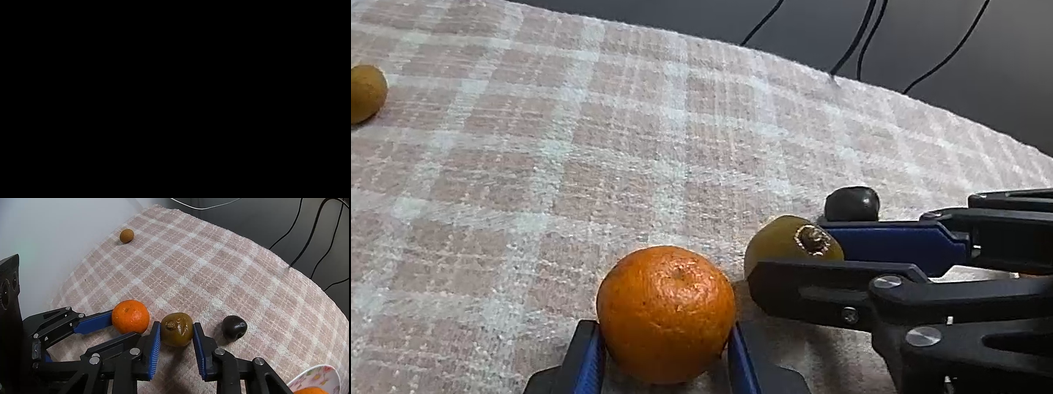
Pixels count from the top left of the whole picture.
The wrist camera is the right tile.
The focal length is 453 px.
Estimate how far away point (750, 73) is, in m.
0.25
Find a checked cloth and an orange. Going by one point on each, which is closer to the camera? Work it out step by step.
Checked cloth: pixel (456, 244), depth ≈ 14.1 cm
Orange: pixel (667, 314), depth ≈ 10.8 cm
Compare the depths: 10.8 < 14.1
Closer: orange
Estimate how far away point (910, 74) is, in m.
0.43
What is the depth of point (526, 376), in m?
0.12
